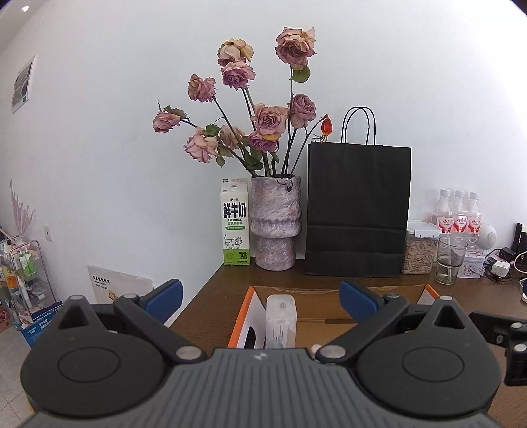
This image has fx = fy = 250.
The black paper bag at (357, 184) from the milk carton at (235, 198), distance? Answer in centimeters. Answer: The actual distance between the black paper bag at (357, 184) and the milk carton at (235, 198) is close to 31.1 cm.
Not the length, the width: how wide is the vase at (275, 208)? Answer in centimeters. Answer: The real width of the vase at (275, 208) is roughly 12.9 cm.
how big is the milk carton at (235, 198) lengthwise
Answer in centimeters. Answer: Taking its longest dimension, the milk carton at (235, 198) measures about 23.5 cm.
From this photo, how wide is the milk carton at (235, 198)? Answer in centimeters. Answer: Measured across, the milk carton at (235, 198) comes to 7.1 cm.
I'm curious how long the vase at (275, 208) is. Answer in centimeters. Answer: Tip to tip, the vase at (275, 208) measures about 24.1 cm.
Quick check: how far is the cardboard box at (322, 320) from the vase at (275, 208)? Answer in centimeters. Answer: The segment joining the cardboard box at (322, 320) and the vase at (275, 208) has a length of 28.4 cm.
